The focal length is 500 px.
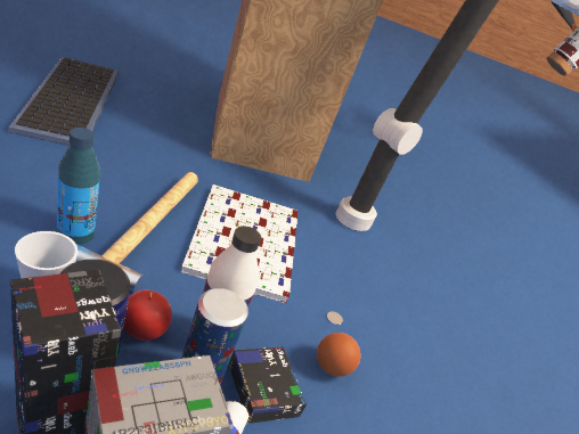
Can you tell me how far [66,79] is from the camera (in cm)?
104.9

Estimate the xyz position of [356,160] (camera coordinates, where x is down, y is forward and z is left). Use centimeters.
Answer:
(-13.3, 121.3, -15.6)

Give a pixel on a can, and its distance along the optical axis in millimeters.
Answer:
[217, 328], 486 millimeters

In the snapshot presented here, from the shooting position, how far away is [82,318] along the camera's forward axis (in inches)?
14.09

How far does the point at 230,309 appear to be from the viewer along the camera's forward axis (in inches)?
19.71

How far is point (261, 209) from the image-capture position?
89.2 centimetres

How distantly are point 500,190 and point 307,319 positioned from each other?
2.718 feet

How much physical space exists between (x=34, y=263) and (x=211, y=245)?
26.2cm

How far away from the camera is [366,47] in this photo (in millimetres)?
2109

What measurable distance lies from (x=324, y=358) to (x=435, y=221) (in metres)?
0.560

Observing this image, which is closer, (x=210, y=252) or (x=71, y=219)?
(x=71, y=219)

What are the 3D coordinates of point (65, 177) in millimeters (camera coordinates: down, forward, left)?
(-52, 629, 290)

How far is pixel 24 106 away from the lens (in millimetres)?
915

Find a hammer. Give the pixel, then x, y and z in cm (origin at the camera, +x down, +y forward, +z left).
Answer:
(141,230), at (2.1, 72.5, 22.0)

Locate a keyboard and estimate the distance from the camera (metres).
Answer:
(65, 101), 0.972 metres

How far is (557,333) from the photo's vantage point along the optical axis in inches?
35.28

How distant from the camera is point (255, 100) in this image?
0.945m

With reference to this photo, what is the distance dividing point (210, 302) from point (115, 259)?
0.750 ft
